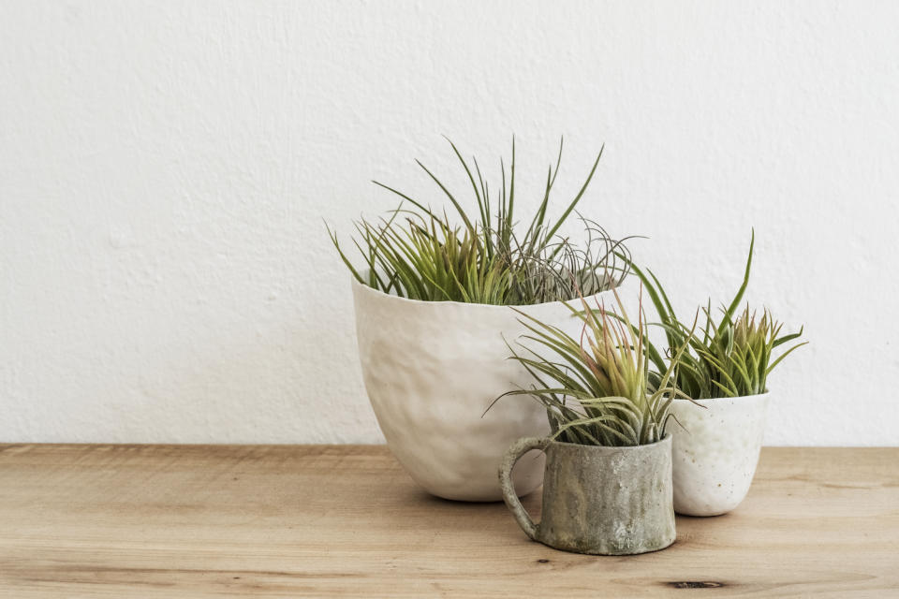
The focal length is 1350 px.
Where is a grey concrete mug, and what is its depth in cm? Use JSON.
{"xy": [598, 497], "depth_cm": 81.2}
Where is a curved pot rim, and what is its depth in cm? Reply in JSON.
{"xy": [460, 304], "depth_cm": 85.9}
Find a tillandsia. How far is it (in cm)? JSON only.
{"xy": [486, 246], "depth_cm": 87.9}
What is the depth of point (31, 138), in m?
1.073
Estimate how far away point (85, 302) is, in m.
1.082
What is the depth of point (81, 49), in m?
1.062
